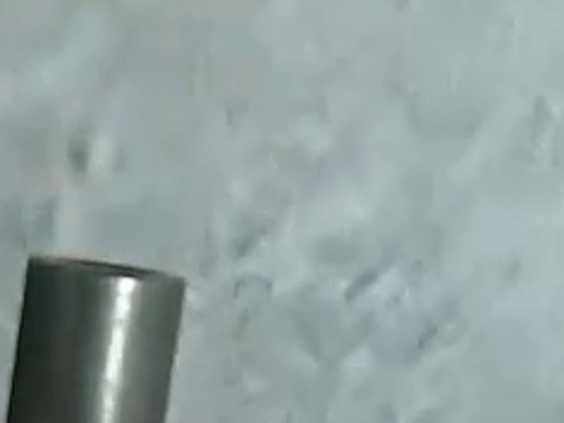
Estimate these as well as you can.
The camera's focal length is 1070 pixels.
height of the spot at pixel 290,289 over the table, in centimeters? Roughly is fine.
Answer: 0 centimeters
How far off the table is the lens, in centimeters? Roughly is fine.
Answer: 22 centimeters
